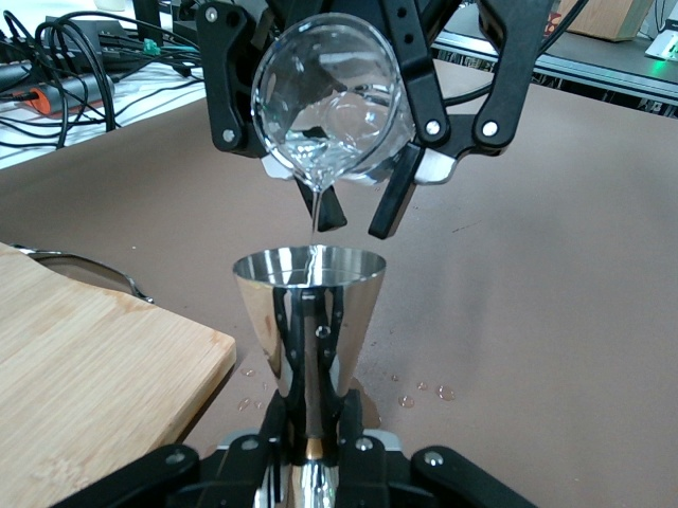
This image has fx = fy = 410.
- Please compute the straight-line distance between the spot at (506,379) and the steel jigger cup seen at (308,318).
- Approx. 204 mm
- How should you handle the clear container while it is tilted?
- Keep a steady grip and tilt it slowly so nothing splashes.
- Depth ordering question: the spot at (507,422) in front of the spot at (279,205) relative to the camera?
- Yep
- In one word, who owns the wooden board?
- Unknown
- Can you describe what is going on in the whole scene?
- A black robotic gripper is tipping a clear container so that liquid pours into a shiny metal cup, which my own gripper holds below it. The work surface is brownish with a few droplets on it, and a light wooden board sits at the left. Black cables and other equipment are visible in the background.
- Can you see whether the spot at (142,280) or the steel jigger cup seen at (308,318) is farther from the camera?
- The spot at (142,280)
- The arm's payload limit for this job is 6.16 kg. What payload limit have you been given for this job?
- The payload limit for this job is 6.16 kg.
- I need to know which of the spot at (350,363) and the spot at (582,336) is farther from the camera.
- The spot at (582,336)
